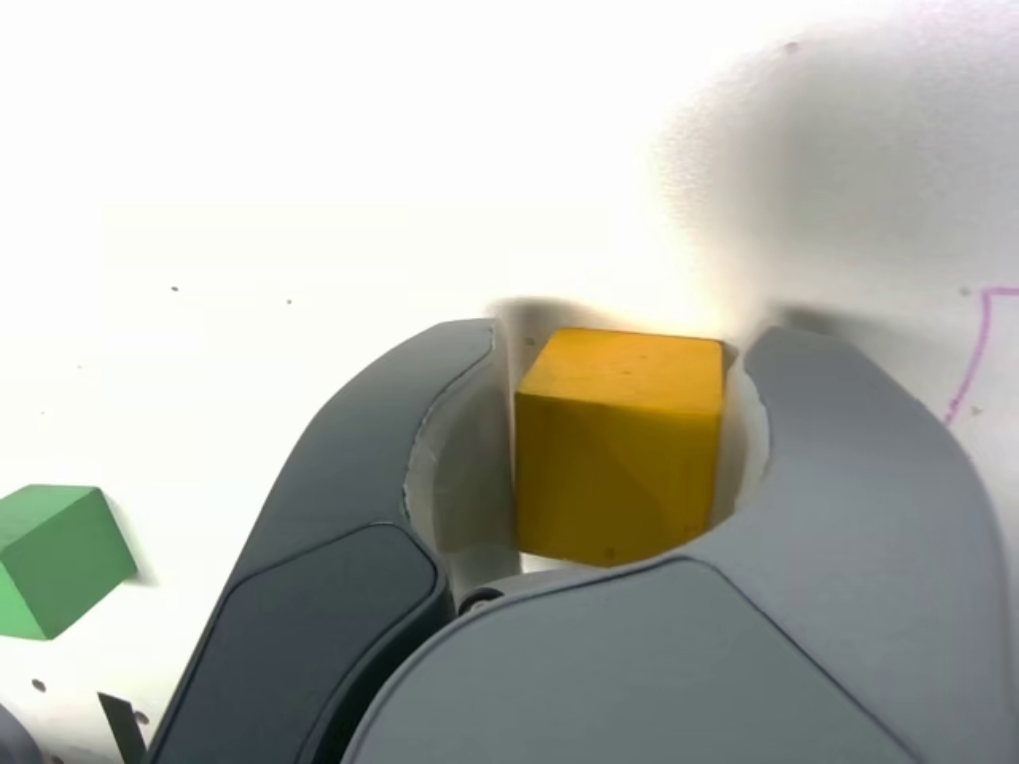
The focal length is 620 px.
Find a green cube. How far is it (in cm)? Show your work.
Pixel: (58, 557)
Opposite edges: (69, 486), (69, 626)
Span in the image = 626 - 486 = 140 px
Actual span ≈ 5.1 cm
Distance from the camera = focal length · actual span / span in the image = 620 · 5.1 / 140 = 22.6 cm
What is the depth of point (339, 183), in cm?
16.0
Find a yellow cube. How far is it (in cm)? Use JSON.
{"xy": [618, 443], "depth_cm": 12.3}
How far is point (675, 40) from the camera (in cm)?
12.6
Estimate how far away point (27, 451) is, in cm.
24.2
